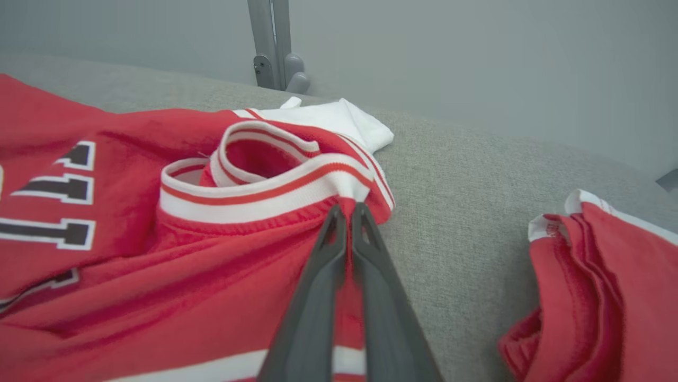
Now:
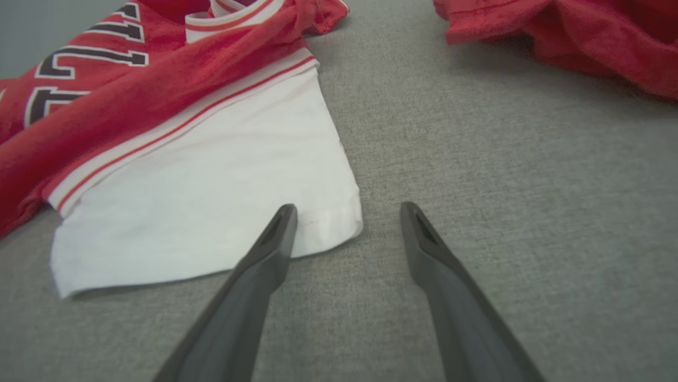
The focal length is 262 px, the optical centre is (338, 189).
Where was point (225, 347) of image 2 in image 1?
on the gripper
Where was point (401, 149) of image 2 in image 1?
out of view
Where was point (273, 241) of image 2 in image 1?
on the gripper
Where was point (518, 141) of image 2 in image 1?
out of view
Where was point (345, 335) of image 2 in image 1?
out of view
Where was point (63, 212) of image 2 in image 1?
out of view
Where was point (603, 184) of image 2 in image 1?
out of view
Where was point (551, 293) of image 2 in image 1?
out of view
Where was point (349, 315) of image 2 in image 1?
out of view
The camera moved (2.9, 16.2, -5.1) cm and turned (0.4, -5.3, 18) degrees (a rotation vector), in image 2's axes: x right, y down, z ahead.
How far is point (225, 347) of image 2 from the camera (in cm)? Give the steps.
Same point in image 1: it moves with the camera, so can't triangulate
Estimated depth ≈ 5.8 cm
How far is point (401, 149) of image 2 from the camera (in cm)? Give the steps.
Same point in image 1: out of view, so can't triangulate
Estimated depth ≈ 12.4 cm
